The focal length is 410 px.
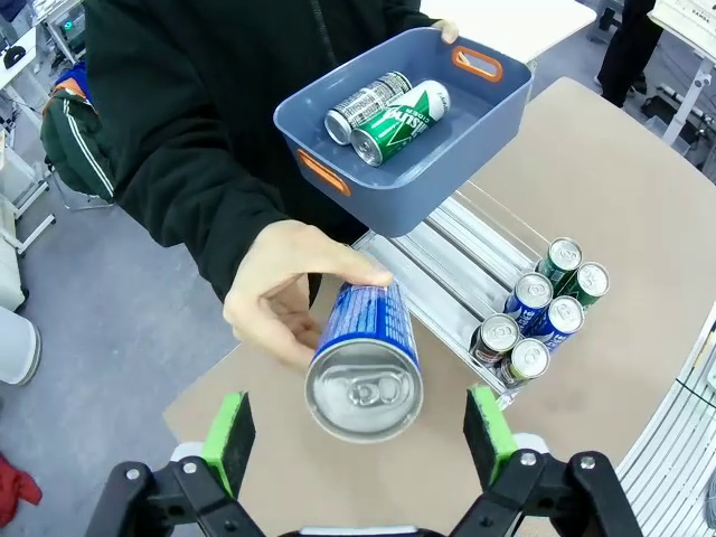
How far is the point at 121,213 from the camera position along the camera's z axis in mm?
2027

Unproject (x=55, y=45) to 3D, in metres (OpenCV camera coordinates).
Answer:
(-3.609, -2.673, 3.219)

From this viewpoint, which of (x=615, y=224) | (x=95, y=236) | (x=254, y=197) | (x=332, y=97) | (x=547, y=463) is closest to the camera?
(x=547, y=463)

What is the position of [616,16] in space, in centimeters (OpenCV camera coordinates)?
(193.4, -191.4, 213.8)

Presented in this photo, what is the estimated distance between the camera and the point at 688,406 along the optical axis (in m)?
0.618

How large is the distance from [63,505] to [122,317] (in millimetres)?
1037

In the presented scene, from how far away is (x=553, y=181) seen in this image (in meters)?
0.729

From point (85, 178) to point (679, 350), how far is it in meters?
2.369

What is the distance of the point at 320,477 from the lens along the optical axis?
0.564 meters

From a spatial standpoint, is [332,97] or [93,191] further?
[93,191]

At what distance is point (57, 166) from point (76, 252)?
0.564 metres

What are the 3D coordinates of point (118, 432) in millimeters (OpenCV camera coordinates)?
(-1085, 726, 1479)

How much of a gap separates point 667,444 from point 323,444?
0.694 meters

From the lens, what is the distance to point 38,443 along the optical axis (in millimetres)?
1467

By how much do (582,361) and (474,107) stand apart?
0.434 metres

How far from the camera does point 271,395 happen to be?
2.061ft

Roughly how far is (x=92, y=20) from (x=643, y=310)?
951 millimetres

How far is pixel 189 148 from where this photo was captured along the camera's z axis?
15.23 inches

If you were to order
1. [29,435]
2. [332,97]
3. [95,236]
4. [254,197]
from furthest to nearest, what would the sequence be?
[95,236] > [29,435] > [332,97] > [254,197]

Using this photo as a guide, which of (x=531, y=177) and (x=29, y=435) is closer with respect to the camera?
(x=531, y=177)

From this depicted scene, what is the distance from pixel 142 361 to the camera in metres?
1.618

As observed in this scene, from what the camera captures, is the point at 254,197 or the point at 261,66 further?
the point at 261,66

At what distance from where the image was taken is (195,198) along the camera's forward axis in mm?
345
